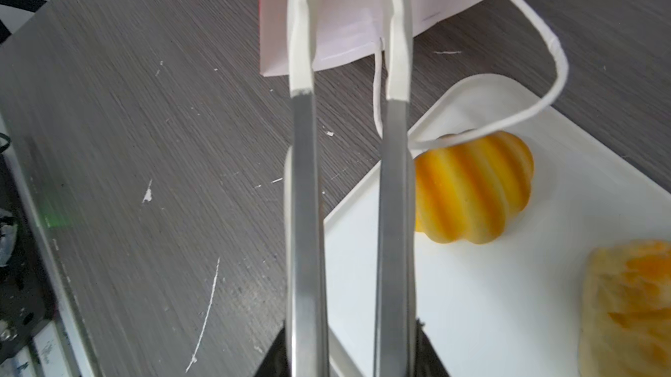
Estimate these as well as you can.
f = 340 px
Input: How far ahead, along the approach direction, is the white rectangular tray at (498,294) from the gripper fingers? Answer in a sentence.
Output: Moving straight along its axis, the tool tip reaches the level of the white rectangular tray at (498,294) after 9.4 cm.
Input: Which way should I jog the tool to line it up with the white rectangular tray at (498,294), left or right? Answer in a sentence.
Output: In the photo, the white rectangular tray at (498,294) is found to the right of the gripper.
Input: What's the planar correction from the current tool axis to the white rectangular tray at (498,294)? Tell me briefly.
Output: It's 9.8 cm to the right and 8.9 cm down.
